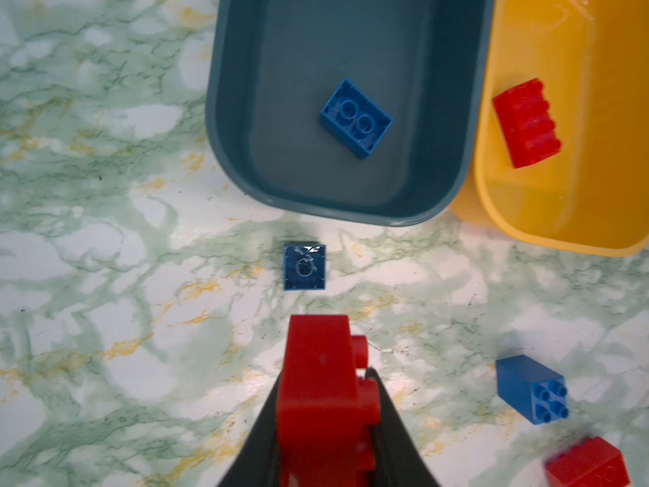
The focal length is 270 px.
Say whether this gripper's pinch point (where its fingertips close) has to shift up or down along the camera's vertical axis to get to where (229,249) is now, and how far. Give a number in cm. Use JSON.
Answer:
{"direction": "up", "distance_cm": 4.1}

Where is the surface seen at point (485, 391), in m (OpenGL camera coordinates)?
(0.150, -0.128, -0.261)

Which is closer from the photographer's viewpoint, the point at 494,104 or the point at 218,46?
the point at 218,46

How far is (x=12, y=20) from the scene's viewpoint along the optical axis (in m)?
0.19

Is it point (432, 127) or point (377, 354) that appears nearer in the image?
point (432, 127)

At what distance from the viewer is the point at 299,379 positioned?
7.3 cm

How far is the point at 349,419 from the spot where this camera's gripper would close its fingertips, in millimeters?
31

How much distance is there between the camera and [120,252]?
20.7 centimetres

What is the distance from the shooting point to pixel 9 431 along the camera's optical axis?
0.674ft

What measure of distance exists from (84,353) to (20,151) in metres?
0.14

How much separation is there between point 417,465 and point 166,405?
0.23 m

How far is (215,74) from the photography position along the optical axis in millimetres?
147

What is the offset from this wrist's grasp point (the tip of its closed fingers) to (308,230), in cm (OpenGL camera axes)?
(-1.3, 5.6, -13.0)

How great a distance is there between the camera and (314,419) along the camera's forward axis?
0.07 m

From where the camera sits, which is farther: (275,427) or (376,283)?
(376,283)

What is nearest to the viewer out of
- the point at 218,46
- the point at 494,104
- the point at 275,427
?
the point at 275,427

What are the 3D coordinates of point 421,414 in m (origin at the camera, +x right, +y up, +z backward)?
(0.087, -0.142, -0.253)

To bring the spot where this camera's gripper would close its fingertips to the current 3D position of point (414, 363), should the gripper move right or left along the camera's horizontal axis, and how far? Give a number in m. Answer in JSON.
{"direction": "right", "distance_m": 0.080}

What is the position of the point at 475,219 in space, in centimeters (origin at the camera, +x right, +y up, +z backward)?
(12.2, 1.8, -21.9)

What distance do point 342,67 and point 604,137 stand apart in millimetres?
242

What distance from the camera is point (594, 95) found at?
0.25m

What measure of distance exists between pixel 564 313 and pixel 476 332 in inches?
3.73

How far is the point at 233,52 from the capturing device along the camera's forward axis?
0.16m

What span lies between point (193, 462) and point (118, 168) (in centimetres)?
22.0

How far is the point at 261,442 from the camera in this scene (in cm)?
6.5

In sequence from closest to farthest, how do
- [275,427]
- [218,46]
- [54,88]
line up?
1. [275,427]
2. [218,46]
3. [54,88]

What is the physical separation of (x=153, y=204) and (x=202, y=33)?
13.0 cm
